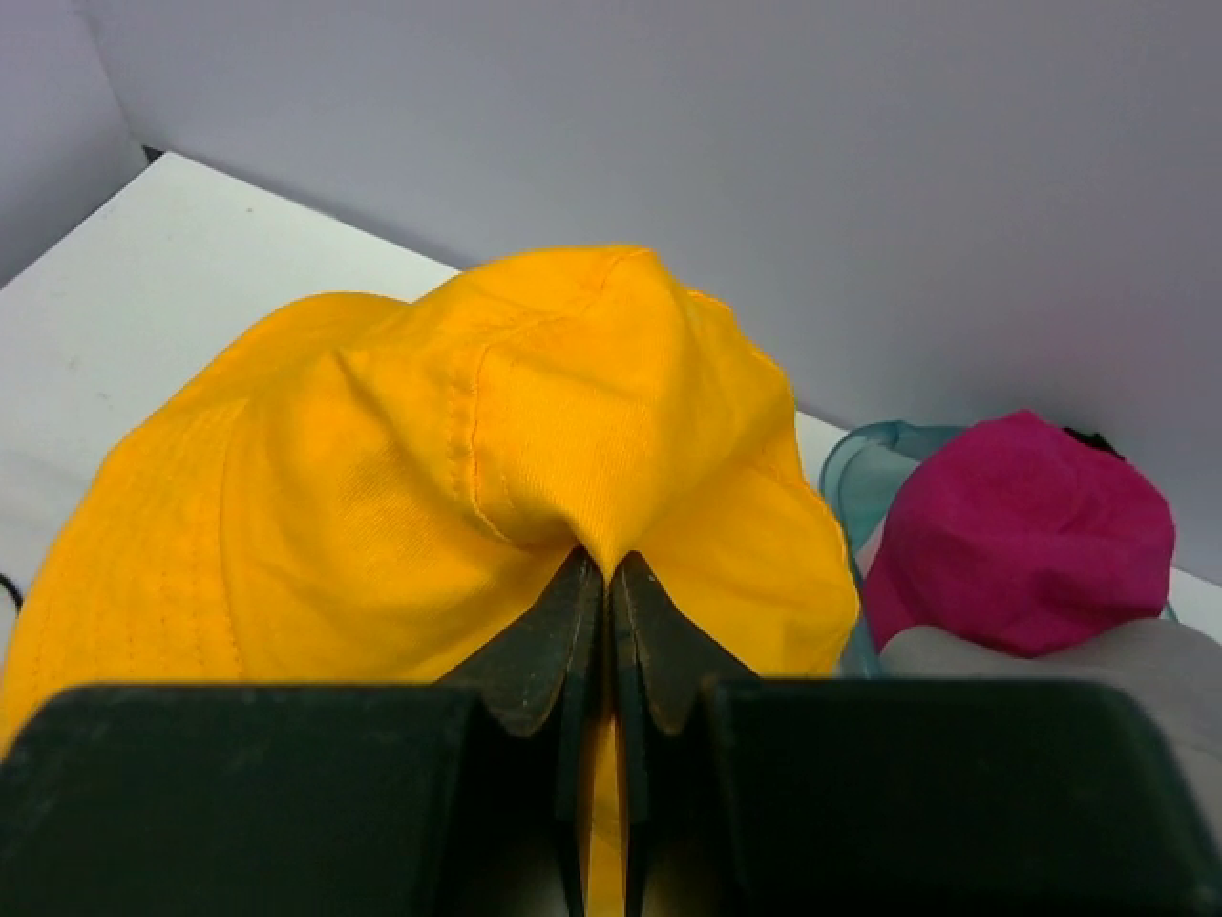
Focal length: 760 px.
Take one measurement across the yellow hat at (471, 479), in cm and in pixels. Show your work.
Real span ≈ 17.6 cm
Opposite edges: (74, 515), (797, 451)
Span in pixels = √((797 - 74)² + (515 - 451)²) = 726 px
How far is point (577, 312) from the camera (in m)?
0.17
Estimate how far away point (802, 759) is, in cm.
3.1
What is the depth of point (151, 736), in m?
0.03
